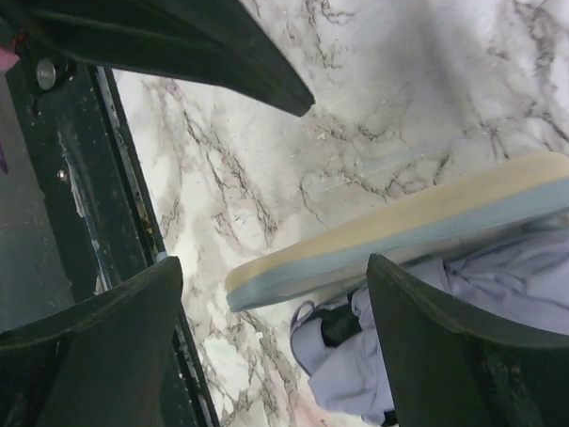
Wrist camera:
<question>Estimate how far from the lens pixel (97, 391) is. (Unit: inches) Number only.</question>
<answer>3.3</answer>
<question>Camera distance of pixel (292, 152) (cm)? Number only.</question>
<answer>26.6</answer>
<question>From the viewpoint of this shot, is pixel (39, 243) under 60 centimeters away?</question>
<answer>yes</answer>
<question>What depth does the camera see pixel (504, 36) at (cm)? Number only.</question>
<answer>19.9</answer>
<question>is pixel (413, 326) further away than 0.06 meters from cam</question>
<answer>yes</answer>
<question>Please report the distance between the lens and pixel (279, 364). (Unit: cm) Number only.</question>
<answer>29.4</answer>
